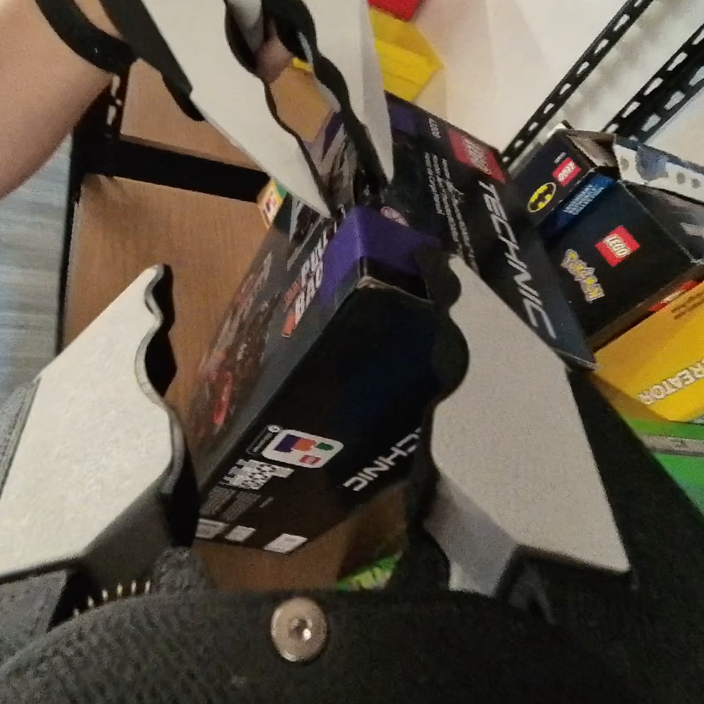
The real-world distance between the point at 180,564 and the point at 541,525 is approximately 4.8 cm.
The depth of the point at 180,564 is 6.1 cm.
The distance from the camera to the point at 344,339 comes out to 15.3 cm.
The point at 109,285 appears at a camera distance of 38.7 cm.
Between the point at 541,525 and the point at 518,106, the nearer to the camera turns out to be the point at 541,525.
The camera sees the point at 658,535 at a depth of 7.0 cm.
